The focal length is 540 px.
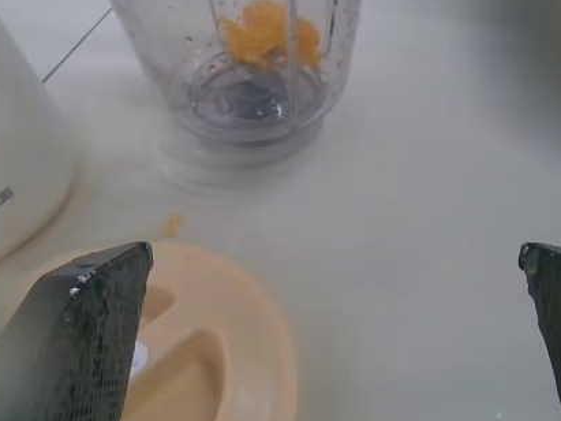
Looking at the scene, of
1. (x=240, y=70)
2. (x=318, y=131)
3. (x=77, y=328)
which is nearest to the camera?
(x=77, y=328)

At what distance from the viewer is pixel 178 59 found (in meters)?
0.233

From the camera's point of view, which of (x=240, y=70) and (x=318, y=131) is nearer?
(x=240, y=70)

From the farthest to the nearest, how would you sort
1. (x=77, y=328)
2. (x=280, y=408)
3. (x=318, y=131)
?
(x=318, y=131)
(x=280, y=408)
(x=77, y=328)

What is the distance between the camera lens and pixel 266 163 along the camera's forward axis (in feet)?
0.933

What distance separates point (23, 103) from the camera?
24.5 centimetres

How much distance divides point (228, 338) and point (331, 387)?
43 millimetres

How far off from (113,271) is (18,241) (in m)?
0.199

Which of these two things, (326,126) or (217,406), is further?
(326,126)

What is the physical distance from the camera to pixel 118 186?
28.2 cm

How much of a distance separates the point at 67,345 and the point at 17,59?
223mm

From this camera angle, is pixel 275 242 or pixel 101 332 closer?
pixel 101 332

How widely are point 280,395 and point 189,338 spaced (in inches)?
1.51

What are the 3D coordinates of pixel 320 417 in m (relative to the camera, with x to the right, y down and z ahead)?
(0.014, 0.074, 0.190)

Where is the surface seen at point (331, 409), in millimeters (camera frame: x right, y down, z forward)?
(18, 72, 191)

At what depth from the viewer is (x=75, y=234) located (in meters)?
0.263

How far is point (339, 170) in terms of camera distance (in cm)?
27.7

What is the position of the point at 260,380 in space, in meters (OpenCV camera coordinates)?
(-0.007, 0.057, 0.179)

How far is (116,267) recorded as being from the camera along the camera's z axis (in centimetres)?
8.2

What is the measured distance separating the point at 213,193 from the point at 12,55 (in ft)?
0.365

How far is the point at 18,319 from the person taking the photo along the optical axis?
64mm

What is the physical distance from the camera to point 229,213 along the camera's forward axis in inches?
10.40
